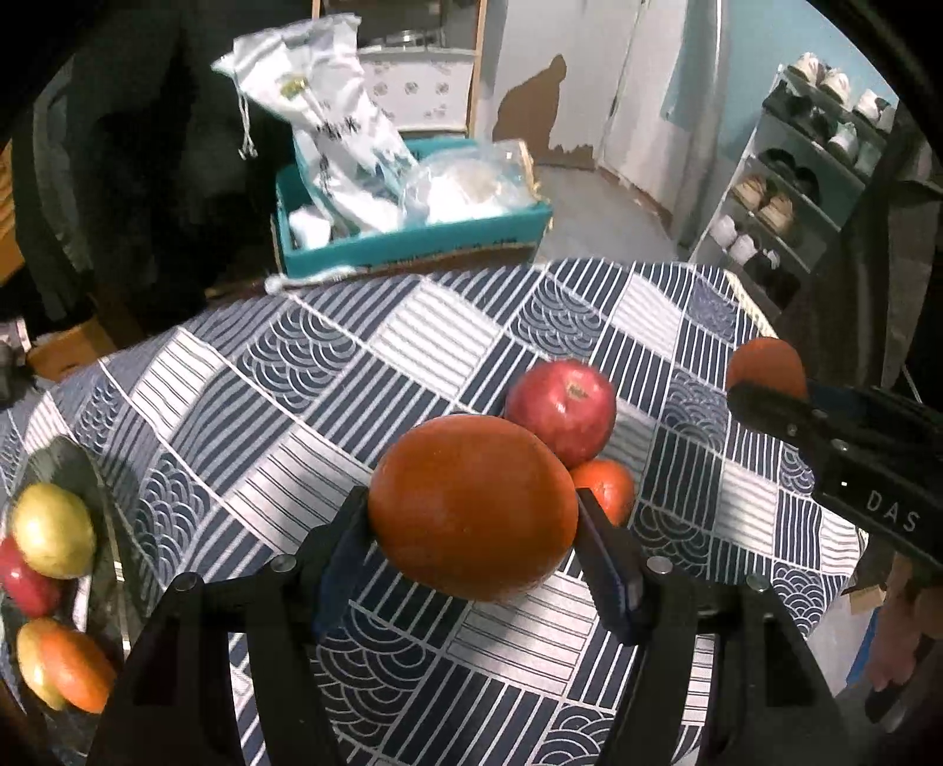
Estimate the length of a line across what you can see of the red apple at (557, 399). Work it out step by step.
Actual span ≈ 6.5 cm
Endpoints: (524, 373), (608, 440)
Apparent span = √((608 - 524)² + (440 - 373)²) = 107 px
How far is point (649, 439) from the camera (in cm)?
25.7
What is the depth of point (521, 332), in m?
0.28
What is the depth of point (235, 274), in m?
0.60
